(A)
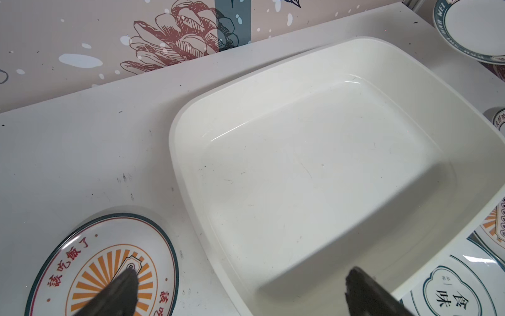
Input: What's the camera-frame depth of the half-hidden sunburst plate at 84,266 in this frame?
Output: About 28 cm.
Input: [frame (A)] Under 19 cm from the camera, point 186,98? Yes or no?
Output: No.
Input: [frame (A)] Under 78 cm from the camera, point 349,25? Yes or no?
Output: Yes.
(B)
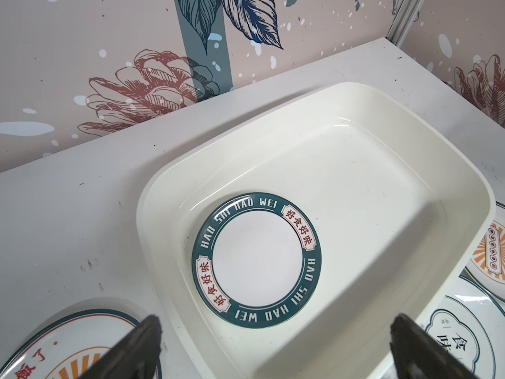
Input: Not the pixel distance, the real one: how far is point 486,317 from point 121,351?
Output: About 47 cm.
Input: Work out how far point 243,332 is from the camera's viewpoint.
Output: About 31 cm.
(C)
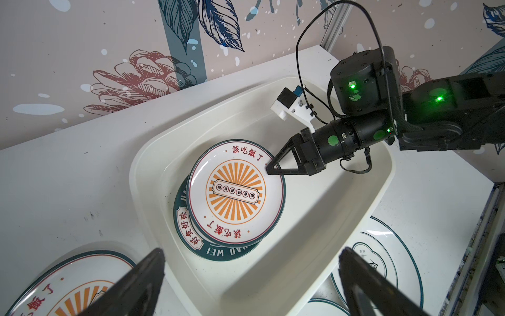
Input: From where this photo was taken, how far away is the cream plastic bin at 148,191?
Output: About 30 cm.
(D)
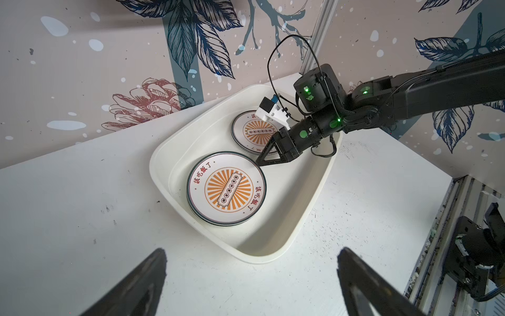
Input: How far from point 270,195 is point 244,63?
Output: About 48 cm.
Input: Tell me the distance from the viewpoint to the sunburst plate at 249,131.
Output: About 55 cm.
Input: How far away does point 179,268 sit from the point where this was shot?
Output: About 33 cm.
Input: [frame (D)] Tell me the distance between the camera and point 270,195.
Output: About 45 cm.
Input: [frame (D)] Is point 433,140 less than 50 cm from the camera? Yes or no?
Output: No.
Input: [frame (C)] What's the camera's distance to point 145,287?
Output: About 8 cm.
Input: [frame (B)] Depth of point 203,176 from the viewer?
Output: About 37 cm.
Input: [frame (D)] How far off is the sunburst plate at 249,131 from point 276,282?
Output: About 37 cm.
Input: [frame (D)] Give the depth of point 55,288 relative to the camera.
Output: About 29 cm.
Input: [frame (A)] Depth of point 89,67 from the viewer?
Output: About 40 cm.
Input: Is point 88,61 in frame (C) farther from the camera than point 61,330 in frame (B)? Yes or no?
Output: Yes.
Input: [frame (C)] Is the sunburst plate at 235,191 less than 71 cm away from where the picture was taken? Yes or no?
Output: Yes.
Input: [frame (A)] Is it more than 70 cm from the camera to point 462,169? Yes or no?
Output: No.
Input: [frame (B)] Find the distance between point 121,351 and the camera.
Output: About 8 cm.
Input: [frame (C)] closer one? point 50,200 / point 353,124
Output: Point 353,124.
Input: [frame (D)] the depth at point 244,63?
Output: About 67 cm.
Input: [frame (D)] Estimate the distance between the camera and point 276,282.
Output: About 34 cm.
